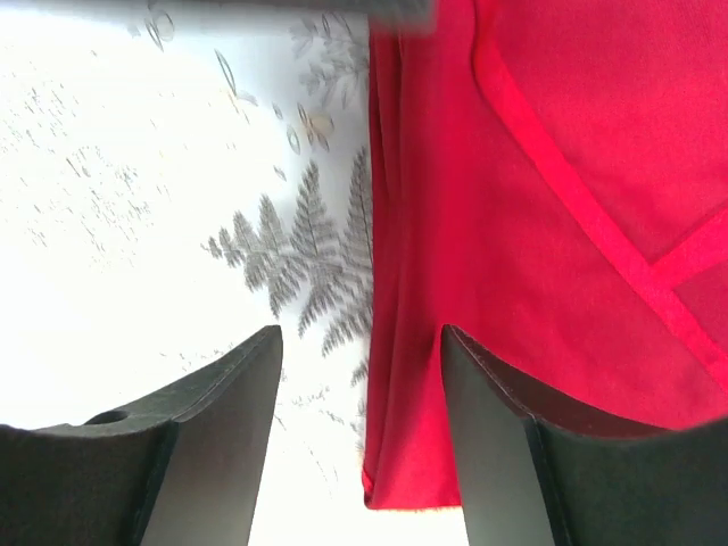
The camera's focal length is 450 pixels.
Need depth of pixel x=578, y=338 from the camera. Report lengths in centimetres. About 17.6 cm.
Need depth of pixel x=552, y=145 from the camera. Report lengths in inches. About 5.8 in.
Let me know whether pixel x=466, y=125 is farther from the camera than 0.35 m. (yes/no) No.
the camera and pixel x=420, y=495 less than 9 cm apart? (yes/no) No.
